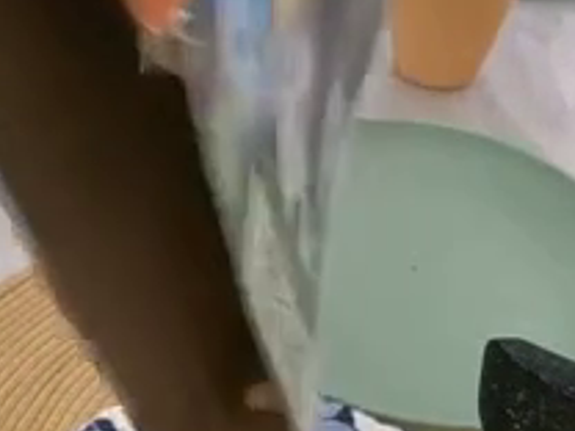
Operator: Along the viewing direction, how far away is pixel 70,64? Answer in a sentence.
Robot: It's about 11.6 cm away.
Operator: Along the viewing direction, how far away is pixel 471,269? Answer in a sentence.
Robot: It's about 44.0 cm away.
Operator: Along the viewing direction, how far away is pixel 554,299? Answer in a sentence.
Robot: It's about 42.4 cm away.
